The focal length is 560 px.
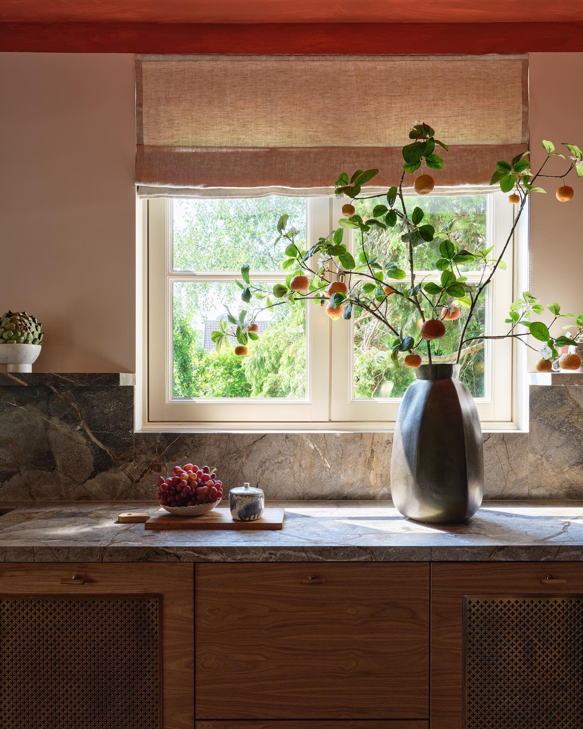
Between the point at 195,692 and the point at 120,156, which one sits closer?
the point at 195,692

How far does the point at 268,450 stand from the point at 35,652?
959mm

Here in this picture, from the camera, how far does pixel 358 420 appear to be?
224 centimetres

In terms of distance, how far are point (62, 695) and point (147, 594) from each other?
368 millimetres

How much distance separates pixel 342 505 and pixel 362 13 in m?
1.81

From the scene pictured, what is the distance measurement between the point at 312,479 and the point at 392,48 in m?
1.67

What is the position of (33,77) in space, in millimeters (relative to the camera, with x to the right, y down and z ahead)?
(-975, -1085, 2123)

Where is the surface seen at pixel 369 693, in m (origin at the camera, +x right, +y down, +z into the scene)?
(0.21, 0.88, 1.50)

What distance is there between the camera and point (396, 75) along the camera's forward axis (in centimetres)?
213

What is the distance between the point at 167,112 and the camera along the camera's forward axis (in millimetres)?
2123

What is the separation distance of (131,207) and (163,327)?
1.54 ft

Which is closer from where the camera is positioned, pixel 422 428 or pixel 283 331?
pixel 422 428

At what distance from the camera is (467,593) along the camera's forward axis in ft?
4.97

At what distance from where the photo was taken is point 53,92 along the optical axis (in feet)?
6.97

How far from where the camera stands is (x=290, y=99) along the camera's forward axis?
2.12m

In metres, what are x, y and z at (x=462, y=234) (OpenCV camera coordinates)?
(0.69, -0.52, 2.25)

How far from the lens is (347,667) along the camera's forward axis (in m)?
1.50

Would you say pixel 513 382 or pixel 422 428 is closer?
pixel 422 428

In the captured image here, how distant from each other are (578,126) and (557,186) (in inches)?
9.7

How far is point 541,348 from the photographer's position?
1.95 m

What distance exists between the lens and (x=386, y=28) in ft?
7.04
